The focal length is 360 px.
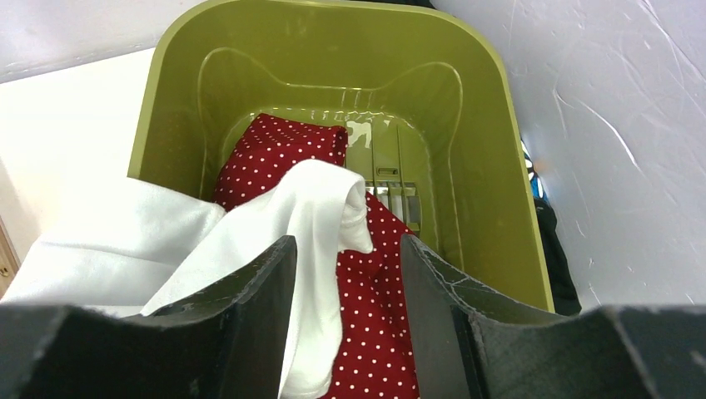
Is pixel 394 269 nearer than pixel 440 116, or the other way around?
pixel 394 269

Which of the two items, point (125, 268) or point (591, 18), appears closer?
point (125, 268)

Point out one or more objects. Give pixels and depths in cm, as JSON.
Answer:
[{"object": "white cloth", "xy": [108, 233], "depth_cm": 20.5}, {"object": "red polka-dot cloth", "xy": [375, 333], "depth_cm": 29.3}, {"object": "green basket", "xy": [492, 166], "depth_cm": 30.8}]

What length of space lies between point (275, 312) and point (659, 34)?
1.047ft

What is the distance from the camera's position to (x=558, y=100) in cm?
34.4

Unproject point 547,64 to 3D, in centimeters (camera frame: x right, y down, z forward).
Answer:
(18.7, -13.0, 34.0)

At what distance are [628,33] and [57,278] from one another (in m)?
0.405

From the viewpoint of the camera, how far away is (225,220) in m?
0.192

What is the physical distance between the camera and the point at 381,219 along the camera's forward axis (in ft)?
1.219

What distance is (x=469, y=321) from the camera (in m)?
0.064

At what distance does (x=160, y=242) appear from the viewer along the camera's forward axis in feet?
0.730

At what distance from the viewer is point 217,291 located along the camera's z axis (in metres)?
0.087

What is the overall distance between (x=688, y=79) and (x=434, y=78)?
0.194 metres

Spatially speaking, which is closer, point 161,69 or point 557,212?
point 161,69

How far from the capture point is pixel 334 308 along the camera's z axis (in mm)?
209

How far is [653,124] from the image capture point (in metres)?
0.276

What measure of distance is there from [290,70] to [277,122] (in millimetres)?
56

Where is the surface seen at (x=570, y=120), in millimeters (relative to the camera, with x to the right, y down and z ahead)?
(209, -77, 340)
